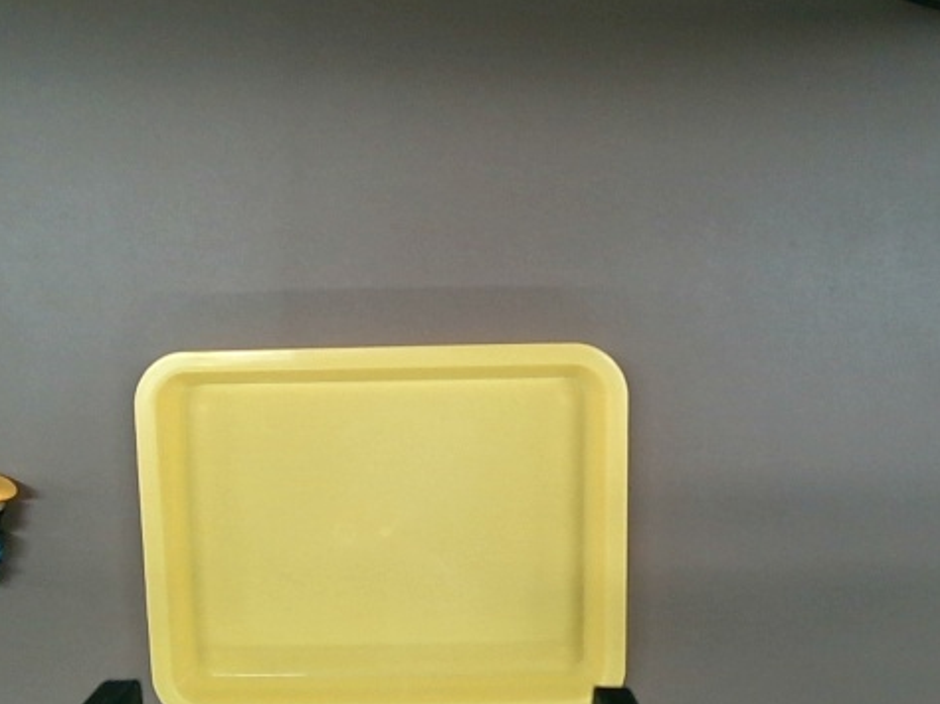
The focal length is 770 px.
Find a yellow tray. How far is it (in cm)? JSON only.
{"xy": [380, 532], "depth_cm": 55.3}
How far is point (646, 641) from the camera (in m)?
0.557
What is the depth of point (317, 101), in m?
0.526
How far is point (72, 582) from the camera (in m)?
0.563
